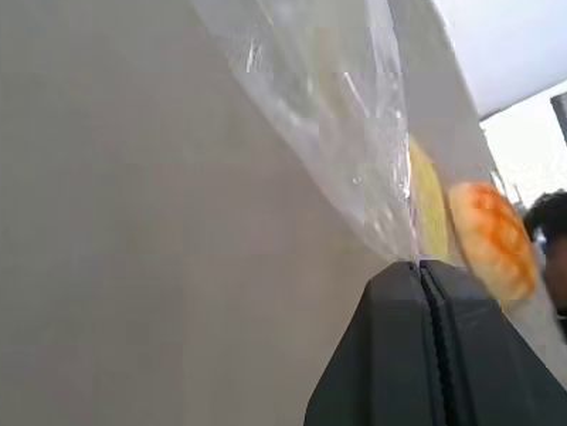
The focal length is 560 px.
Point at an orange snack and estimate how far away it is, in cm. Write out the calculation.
Location: (498, 249)
Endpoints: (469, 184), (519, 299)
Size in the image = sqrt((519 - 469)**2 + (299 - 184)**2) = 125 px
Actual size ~ 8.1 cm
Distance from the camera = focal length * actual size / size in the image = 560 * 8.1 / 125 = 36.3 cm
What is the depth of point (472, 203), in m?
0.357
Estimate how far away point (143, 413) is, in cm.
10.6
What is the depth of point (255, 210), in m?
0.166
